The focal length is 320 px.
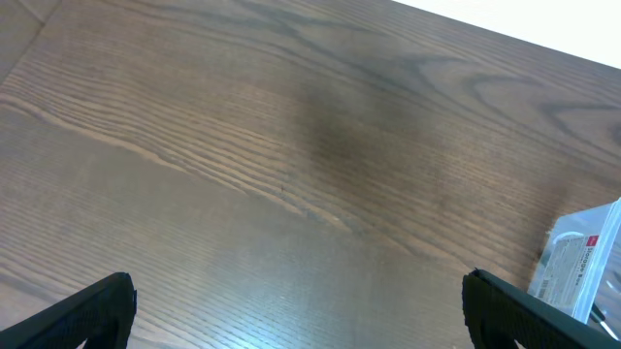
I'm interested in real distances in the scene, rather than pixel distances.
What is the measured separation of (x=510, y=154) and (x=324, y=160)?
246 millimetres

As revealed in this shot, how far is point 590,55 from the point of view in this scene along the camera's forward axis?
44.7 cm

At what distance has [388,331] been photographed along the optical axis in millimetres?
354

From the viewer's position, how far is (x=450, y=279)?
369 millimetres

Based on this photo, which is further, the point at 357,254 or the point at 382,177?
the point at 382,177

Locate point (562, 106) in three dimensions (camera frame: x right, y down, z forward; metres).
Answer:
(0.346, -0.096, 0.432)

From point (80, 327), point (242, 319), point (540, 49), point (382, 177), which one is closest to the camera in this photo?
point (80, 327)

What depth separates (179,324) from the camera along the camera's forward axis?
0.35 m

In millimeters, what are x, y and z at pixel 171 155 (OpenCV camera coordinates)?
(-184, -26, 408)

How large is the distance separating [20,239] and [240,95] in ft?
1.05

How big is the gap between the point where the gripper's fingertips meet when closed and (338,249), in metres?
0.29

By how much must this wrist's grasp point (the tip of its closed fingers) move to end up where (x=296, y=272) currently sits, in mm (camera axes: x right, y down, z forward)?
(-18, 81, 275)

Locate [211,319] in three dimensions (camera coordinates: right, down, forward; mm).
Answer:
(-115, 164, 356)

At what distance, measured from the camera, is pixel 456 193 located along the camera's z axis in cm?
39.8

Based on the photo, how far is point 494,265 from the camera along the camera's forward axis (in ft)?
1.23

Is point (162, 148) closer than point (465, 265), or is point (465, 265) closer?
point (465, 265)

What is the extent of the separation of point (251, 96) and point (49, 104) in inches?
10.96

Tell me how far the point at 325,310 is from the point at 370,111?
0.852 feet

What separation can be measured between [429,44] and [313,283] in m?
0.37

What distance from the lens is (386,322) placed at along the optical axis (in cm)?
35.7

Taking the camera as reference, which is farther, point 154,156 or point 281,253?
point 154,156

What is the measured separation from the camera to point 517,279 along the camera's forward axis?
1.215ft

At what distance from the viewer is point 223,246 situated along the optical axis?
37.8 centimetres

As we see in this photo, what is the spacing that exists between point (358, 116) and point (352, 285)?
216 mm

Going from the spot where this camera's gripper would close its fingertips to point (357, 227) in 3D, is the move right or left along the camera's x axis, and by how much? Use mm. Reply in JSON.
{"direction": "right", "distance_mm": 56}

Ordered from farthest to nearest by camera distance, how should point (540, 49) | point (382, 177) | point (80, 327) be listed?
point (540, 49)
point (382, 177)
point (80, 327)

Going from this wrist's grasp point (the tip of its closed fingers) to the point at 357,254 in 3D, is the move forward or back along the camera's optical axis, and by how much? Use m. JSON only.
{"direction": "forward", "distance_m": 0.281}
